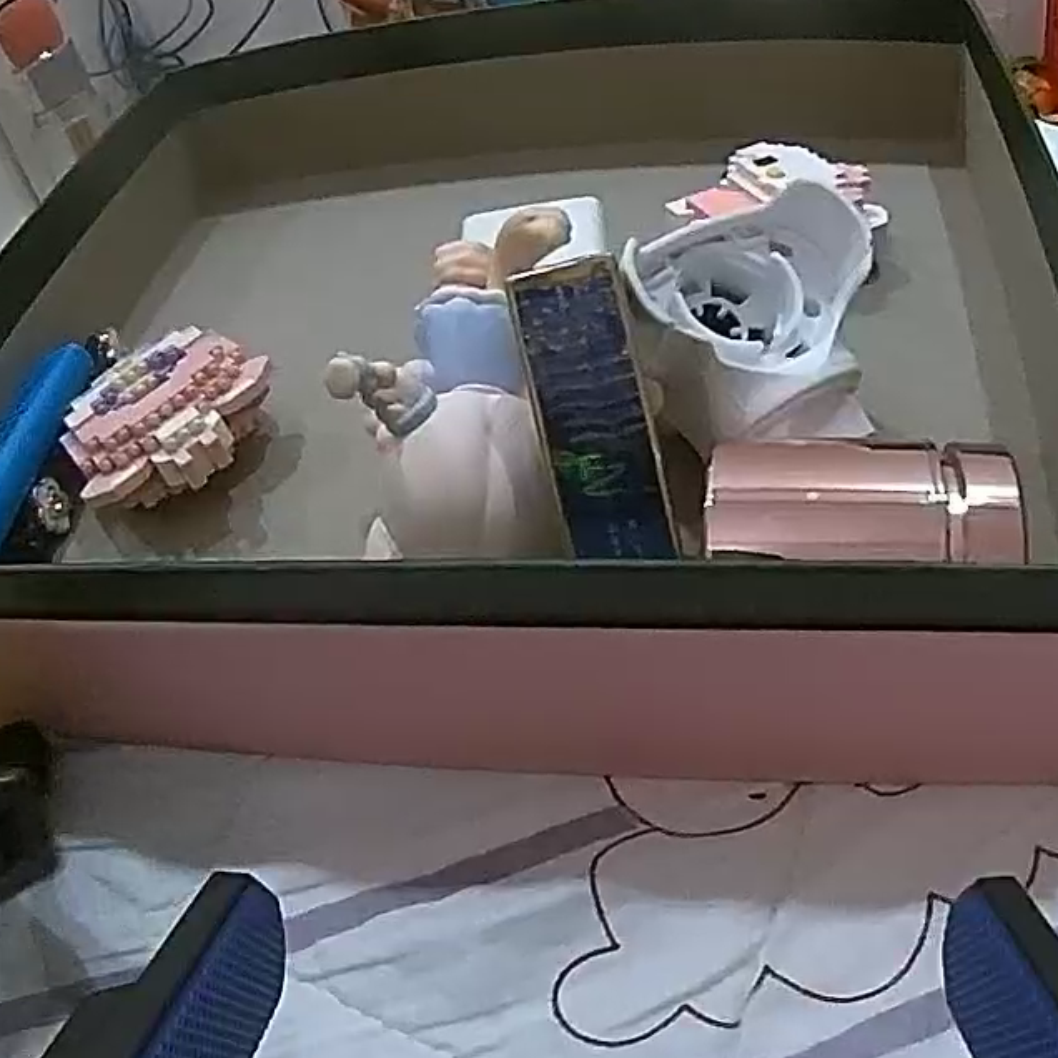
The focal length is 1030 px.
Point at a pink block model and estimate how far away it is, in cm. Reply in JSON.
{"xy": [172, 426], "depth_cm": 22.6}
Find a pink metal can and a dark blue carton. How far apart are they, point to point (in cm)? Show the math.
Pink metal can: at (862, 501), depth: about 15.7 cm
Dark blue carton: at (604, 410), depth: about 17.3 cm
Difference across the image: about 4.4 cm
Depth difference = 17.3 - 15.7 = 1.6 cm
Total distance = sqrt(difference across the image^2 + depth difference^2) = sqrt(4.4^2 + 1.6^2) = 4.7 cm
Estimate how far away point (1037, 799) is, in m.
0.172
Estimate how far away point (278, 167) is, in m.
0.334
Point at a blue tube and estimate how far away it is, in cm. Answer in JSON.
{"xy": [5, 451], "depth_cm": 23.4}
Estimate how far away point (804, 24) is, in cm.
27.6
